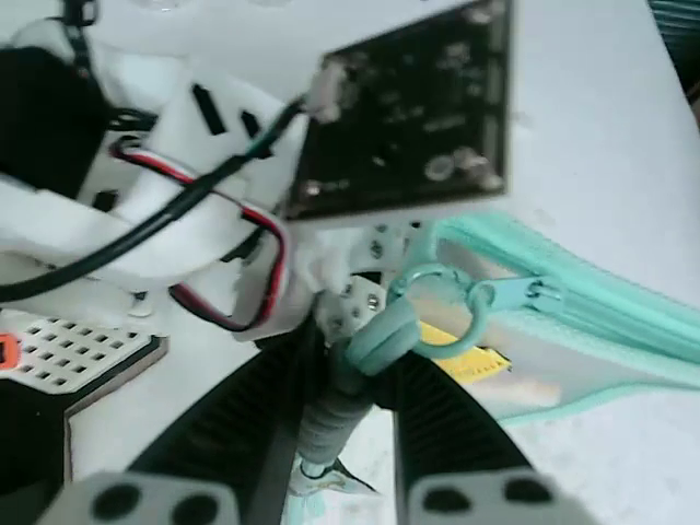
Q1. i need the depth for the spot at x=226, y=343
[cm]
A1. 30.4 centimetres

Q2. Which is the closer of the two, the spot at x=243, y=358 or the spot at x=581, y=101?
A2. the spot at x=243, y=358

Q3. Need depth of the spot at x=637, y=138 from the camera. [cm]
A3. 45.2 centimetres

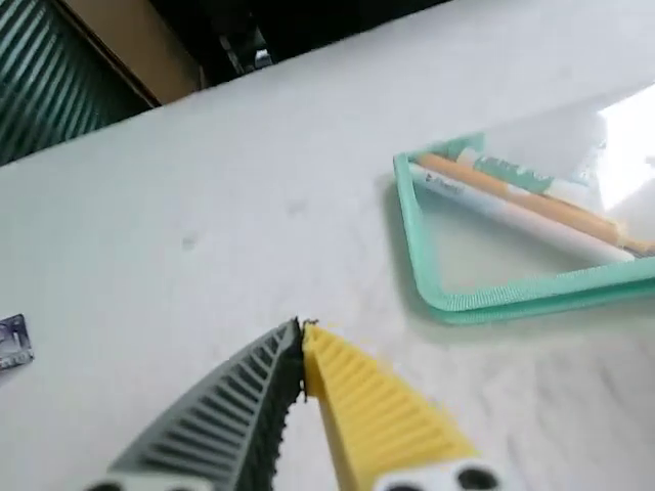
Q4. i need the depth for the spot at x=397, y=361
[cm]
A4. 25.3 centimetres

Q5. Which is the closer of the two, the spot at x=291, y=92 or the spot at x=352, y=244?
A5. the spot at x=352, y=244

Q6. Need depth of the spot at x=387, y=214 from the camera. [cm]
A6. 31.8 centimetres

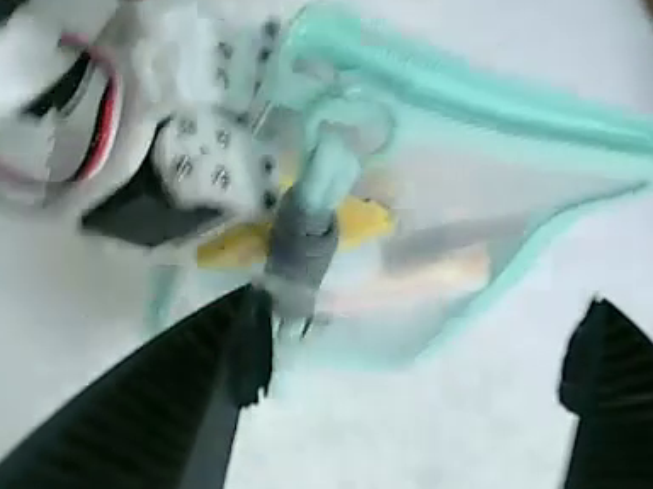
Q7. i need the depth for the spot at x=494, y=452
[cm]
A7. 39.5 centimetres

Q8. Which is the closer of the two, the spot at x=354, y=2 or the spot at x=323, y=427?
A8. the spot at x=323, y=427

Q9. Need depth of the spot at x=357, y=427 from the camera. [cm]
A9. 37.3 centimetres

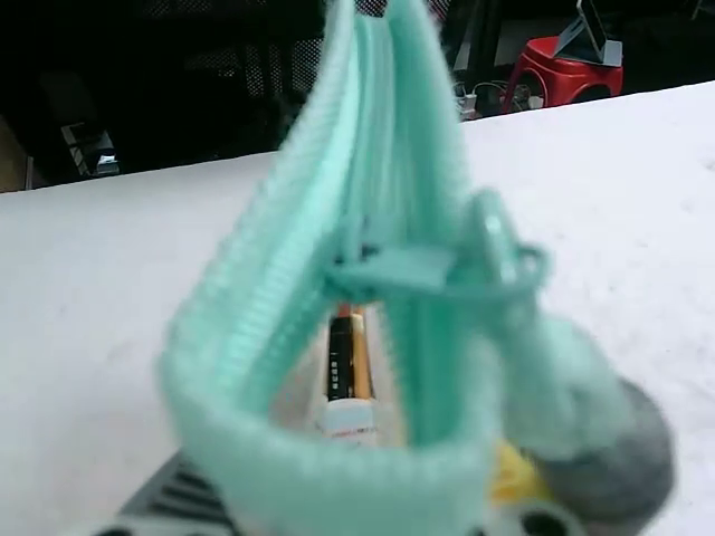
Q10. i need the depth for the spot at x=132, y=238
[cm]
A10. 39.1 centimetres

Q11. Which is the closer of the two, the spot at x=150, y=58 or the spot at x=103, y=401?
A11. the spot at x=103, y=401

Q12. Need depth of the spot at x=638, y=35 from the camera. [cm]
A12. 146.6 centimetres

